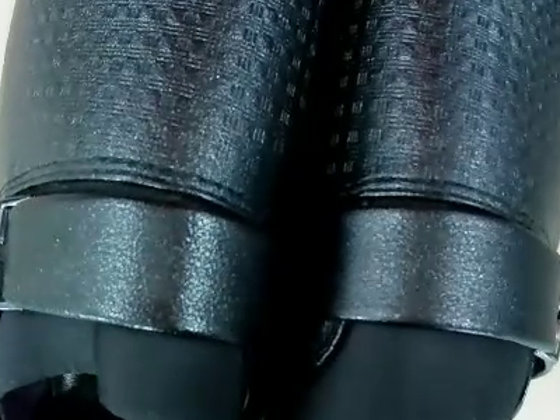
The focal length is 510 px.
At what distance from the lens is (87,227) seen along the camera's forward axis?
0.08 meters

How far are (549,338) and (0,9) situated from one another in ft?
0.58

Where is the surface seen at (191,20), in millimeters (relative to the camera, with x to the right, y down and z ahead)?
(-15, -34, 85)

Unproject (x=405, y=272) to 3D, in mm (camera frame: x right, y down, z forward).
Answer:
(22, 11, 87)

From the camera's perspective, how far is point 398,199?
89mm

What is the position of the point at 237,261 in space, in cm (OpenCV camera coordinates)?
(-0.7, 0.9, 8.7)

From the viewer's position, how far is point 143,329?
0.08 m

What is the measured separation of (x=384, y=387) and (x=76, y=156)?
0.07m

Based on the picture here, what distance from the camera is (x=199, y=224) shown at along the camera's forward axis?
0.277 ft

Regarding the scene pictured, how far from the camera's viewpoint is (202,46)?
0.09 metres

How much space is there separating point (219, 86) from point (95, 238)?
0.112 ft

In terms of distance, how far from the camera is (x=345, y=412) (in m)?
0.09

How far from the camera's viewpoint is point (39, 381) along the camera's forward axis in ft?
0.29

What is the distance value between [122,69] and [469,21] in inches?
2.62

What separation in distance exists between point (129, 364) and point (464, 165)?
6.9 centimetres

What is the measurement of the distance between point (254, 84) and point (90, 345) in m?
0.06

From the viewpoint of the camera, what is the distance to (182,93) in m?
0.09

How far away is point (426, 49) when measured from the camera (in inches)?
3.58
